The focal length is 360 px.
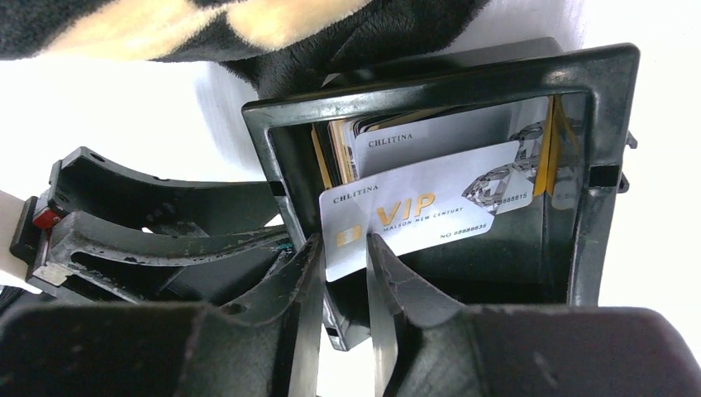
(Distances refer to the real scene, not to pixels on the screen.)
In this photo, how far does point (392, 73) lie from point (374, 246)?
79mm

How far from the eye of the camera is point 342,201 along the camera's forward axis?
14.2cm

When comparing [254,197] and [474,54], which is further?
[254,197]

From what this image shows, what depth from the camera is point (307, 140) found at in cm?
14.7

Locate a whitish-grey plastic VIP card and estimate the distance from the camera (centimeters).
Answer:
(430, 207), 15.3 centimeters

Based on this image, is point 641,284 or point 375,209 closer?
point 375,209

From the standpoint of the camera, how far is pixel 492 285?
229 millimetres

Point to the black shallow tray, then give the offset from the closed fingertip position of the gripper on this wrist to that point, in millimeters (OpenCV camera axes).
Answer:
(612, 115), offset (71, -39, -56)

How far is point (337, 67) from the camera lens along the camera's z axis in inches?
6.17

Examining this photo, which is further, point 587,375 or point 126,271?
point 126,271

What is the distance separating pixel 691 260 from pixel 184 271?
250 millimetres

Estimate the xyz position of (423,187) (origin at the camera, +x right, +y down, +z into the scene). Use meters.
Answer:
(0.031, -0.005, 0.148)

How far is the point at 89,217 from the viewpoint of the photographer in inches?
4.80

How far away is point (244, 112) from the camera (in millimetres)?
132

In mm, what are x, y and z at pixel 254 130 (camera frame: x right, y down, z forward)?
(-36, -26, 135)

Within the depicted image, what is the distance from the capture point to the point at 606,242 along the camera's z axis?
115 mm

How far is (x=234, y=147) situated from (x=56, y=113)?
16.7 centimetres

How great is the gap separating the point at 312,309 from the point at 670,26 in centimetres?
17.3

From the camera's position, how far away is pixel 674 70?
146mm
